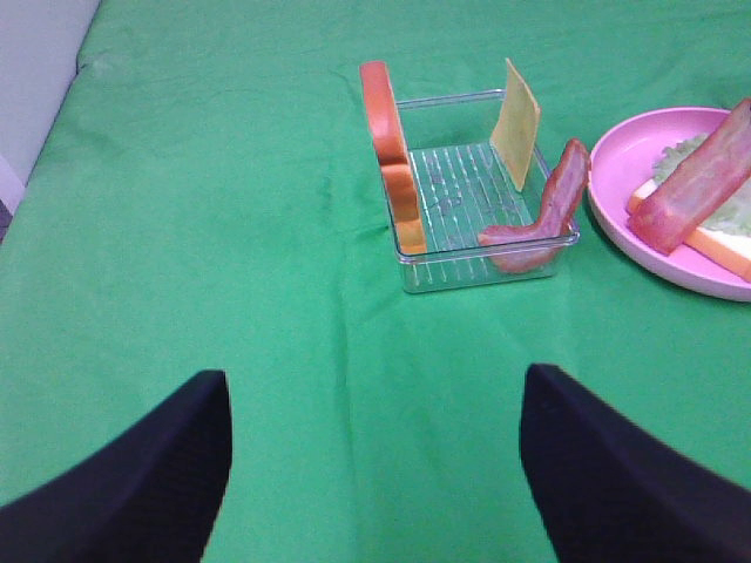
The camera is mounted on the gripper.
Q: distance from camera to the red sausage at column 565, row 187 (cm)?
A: 42.4 centimetres
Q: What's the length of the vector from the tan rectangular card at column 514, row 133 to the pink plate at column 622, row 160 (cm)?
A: 10.3 centimetres
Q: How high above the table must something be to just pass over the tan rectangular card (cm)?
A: 7.9 centimetres
